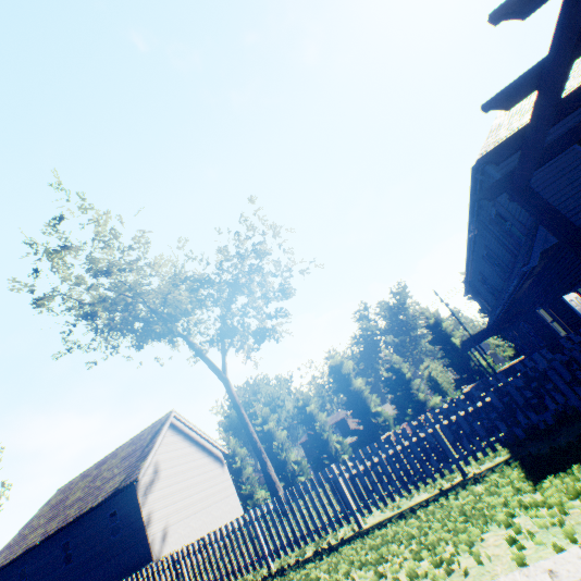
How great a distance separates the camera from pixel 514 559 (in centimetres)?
366

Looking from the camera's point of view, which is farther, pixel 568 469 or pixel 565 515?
pixel 568 469

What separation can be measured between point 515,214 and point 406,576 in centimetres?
1183

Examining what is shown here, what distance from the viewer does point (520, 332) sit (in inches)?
916

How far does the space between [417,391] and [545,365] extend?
30656 millimetres

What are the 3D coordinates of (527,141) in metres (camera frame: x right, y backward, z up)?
(2.13, -3.21, 1.36)

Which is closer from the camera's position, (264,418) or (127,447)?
(127,447)

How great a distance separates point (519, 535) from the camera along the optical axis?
420 cm

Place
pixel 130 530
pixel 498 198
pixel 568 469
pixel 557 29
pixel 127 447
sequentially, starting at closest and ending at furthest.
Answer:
pixel 557 29 → pixel 568 469 → pixel 498 198 → pixel 130 530 → pixel 127 447

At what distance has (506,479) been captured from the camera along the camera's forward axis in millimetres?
5975

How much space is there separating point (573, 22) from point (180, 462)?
31633 mm

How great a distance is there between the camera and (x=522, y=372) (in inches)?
306

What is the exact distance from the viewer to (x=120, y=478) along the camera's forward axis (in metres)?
25.1

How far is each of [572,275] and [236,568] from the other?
13.4 m

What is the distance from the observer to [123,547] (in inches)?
897

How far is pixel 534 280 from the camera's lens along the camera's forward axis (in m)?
15.0

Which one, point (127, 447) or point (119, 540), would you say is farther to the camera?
point (127, 447)

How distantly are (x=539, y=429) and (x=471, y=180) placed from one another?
322 inches

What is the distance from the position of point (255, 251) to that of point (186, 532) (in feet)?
67.7

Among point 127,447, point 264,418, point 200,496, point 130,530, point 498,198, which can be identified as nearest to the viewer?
point 498,198

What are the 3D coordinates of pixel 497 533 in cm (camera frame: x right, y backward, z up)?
(251, -452, -296)

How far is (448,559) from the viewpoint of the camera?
442cm

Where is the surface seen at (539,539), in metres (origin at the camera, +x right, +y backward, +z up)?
(2.51, -3.79, -2.51)
